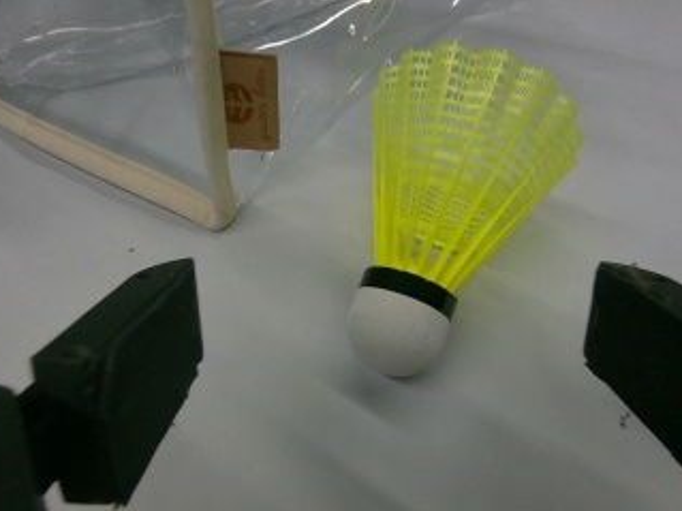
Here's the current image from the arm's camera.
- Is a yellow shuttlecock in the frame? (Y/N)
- Y.
